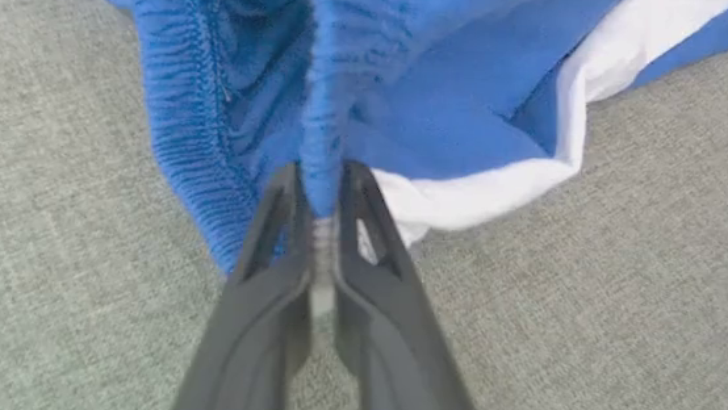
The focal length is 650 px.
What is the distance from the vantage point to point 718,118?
0.20 m

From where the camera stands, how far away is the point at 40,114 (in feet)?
0.49

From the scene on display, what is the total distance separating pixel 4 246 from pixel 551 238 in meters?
0.13

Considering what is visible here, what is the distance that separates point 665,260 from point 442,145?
0.07m

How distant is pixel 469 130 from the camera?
0.501 ft

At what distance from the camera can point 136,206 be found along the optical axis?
5.81 inches

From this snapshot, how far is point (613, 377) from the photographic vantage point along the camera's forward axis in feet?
0.53

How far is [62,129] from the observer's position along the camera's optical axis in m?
0.15

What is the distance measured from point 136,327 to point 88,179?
0.04m

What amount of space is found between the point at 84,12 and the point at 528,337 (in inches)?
5.55

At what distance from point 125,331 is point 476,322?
0.08 metres

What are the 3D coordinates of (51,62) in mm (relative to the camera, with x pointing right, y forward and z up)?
(-79, 158, 36)

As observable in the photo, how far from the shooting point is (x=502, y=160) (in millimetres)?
155

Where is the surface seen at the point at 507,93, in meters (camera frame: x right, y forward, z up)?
(0.036, 0.162, 0.028)

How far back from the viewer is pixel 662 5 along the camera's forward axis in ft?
0.68

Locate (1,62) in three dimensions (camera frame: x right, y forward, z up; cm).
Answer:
(-9.0, 15.4, 3.5)

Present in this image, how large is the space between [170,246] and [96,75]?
0.05m

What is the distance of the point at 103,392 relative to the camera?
13.1cm
